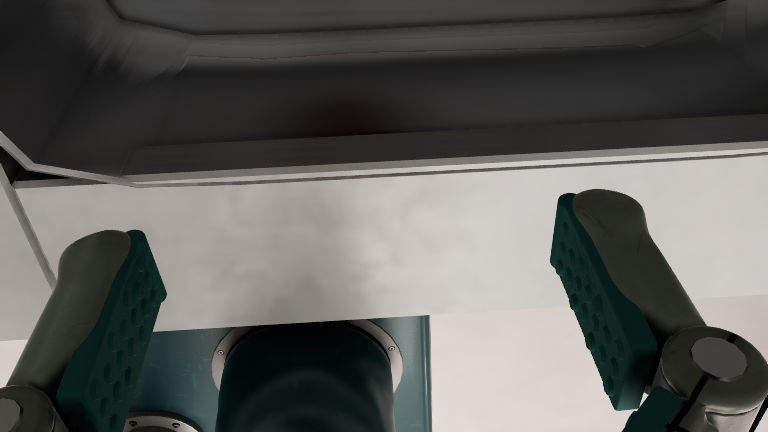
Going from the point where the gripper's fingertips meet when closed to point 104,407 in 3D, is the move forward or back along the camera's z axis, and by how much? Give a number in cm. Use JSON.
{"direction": "back", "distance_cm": 2.6}

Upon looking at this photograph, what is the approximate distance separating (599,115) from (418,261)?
5.78 inches

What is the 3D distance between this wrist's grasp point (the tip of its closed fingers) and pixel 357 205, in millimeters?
280

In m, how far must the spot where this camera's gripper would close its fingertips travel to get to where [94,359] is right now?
0.046

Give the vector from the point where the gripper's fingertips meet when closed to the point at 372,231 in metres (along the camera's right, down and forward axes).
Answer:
(-0.002, 0.005, 0.293)

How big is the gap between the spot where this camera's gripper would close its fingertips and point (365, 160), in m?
0.268

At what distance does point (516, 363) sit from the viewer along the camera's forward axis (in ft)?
6.371

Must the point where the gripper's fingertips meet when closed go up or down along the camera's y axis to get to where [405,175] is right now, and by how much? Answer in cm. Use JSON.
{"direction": "up", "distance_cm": 2.8}

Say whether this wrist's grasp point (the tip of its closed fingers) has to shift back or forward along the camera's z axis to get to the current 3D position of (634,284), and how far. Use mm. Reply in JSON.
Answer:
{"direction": "back", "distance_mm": 23}

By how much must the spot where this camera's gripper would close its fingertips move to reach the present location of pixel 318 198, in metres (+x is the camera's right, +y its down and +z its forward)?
(-0.033, -0.015, 0.274)

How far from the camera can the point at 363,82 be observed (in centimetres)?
46.8

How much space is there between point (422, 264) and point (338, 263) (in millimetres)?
54

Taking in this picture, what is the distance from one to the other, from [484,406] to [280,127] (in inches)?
70.80

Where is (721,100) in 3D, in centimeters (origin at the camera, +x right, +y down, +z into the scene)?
(21.7, -7.4, 43.6)

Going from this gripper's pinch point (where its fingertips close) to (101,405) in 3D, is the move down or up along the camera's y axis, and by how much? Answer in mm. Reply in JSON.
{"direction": "down", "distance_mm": 22}

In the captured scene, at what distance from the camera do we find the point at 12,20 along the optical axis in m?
0.395

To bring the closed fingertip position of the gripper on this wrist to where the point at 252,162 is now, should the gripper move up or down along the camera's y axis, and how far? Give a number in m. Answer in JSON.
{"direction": "up", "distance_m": 0.035}

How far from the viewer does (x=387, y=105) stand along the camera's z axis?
1.453 feet

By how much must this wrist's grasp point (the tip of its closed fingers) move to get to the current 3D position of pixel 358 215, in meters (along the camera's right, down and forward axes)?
(-0.010, -0.005, 0.284)

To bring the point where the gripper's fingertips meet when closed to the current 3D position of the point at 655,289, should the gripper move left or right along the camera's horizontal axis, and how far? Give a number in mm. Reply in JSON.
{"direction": "right", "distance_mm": 44}
